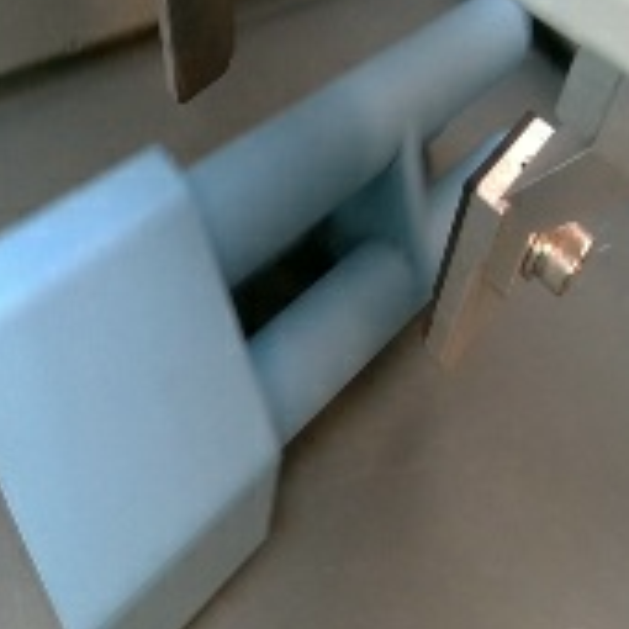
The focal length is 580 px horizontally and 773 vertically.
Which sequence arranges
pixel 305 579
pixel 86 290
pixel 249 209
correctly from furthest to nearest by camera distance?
pixel 305 579, pixel 249 209, pixel 86 290

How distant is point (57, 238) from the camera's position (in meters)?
0.083

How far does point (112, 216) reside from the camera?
8.7 centimetres

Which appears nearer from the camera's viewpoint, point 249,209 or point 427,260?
point 249,209

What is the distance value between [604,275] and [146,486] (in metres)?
0.146

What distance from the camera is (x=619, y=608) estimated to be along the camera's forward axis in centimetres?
13.1

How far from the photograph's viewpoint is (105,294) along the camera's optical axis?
84 mm

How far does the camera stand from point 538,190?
0.103 metres

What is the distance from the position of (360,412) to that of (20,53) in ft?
0.454

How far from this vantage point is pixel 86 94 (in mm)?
188

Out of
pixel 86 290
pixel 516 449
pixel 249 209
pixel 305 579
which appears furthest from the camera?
pixel 516 449

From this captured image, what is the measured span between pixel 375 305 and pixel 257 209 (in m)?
0.041

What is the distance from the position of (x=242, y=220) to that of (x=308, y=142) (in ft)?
0.066

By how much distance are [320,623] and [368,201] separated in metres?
0.073

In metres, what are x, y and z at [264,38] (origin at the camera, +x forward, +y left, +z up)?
(0.214, 0.019, 0.077)

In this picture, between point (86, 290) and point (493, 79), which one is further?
point (493, 79)

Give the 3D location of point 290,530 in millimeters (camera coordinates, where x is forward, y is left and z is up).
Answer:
(129, 5, -36)

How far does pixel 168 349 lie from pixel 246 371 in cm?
1.5

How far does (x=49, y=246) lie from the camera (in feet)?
0.268

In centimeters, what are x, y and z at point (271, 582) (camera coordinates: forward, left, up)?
(12.4, 0.9, -4.3)

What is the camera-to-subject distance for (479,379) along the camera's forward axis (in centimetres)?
15.5

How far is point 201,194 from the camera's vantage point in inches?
3.97

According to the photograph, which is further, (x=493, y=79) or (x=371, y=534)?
(x=493, y=79)
